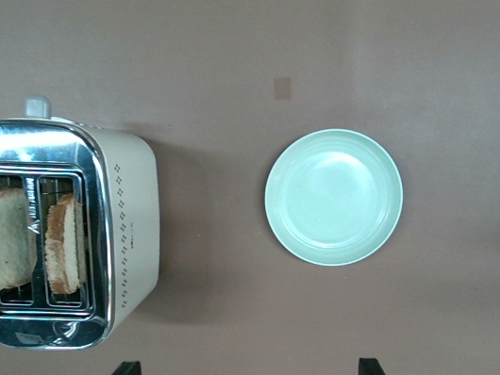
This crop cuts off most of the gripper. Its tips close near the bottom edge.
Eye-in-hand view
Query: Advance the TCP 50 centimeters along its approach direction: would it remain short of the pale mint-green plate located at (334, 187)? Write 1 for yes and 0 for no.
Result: 0
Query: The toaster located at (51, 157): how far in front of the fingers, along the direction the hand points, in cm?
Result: around 20.8 centimeters
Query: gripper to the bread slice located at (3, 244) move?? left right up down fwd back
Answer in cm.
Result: left: 26.9 centimeters, up: 2.9 centimeters, forward: 20.9 centimeters
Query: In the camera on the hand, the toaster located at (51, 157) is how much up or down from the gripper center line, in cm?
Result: up: 11.7 centimeters
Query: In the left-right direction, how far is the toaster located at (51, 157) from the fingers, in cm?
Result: left: 21.3 centimeters
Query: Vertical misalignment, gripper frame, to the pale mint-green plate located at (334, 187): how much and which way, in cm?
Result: up: 9.1 centimeters
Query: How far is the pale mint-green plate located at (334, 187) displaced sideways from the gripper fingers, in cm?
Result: right: 9.6 centimeters
